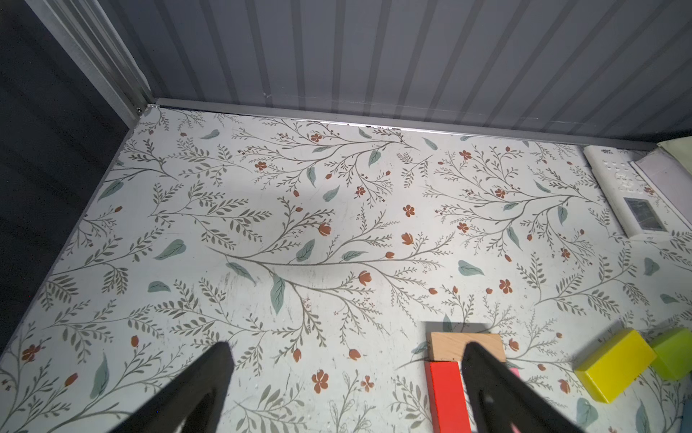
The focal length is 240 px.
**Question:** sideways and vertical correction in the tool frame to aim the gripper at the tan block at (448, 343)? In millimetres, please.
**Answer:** The sideways and vertical offset from the gripper's axis to the tan block at (448, 343) is 103 millimetres right and 130 millimetres down.

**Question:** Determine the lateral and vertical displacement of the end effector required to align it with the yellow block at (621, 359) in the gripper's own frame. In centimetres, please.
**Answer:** The gripper should go 28.8 centimetres right and 15.2 centimetres down.

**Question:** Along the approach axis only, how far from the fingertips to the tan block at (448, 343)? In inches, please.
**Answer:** Around 4.0 inches to go.

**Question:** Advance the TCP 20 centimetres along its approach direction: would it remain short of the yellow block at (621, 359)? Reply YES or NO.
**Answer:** NO

